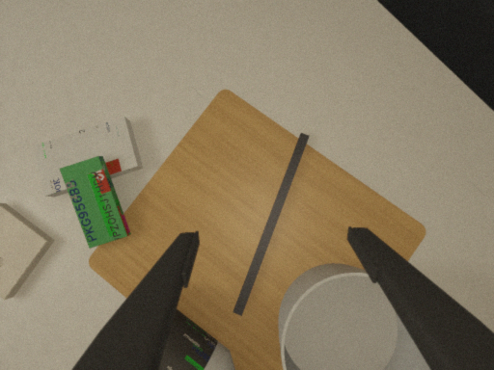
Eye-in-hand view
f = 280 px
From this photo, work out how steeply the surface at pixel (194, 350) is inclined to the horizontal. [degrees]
53
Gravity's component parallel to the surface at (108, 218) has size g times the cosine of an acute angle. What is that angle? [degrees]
78
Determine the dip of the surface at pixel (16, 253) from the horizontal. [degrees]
0
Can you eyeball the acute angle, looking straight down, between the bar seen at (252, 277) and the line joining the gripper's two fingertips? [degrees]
67
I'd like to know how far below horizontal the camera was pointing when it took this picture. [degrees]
82
